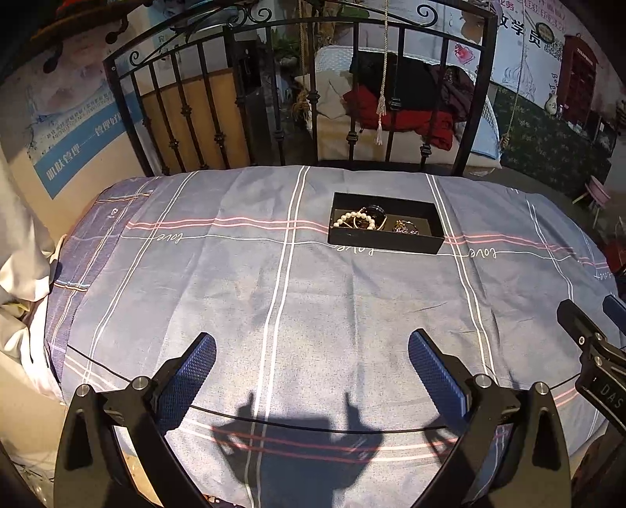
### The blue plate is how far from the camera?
Not in view.

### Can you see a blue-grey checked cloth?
Yes.

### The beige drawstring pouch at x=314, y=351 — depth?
Beige drawstring pouch not visible.

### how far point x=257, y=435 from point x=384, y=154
Approx. 1200 mm.

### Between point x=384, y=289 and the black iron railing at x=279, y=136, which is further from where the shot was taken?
The black iron railing at x=279, y=136.

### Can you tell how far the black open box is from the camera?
Approx. 391 mm.

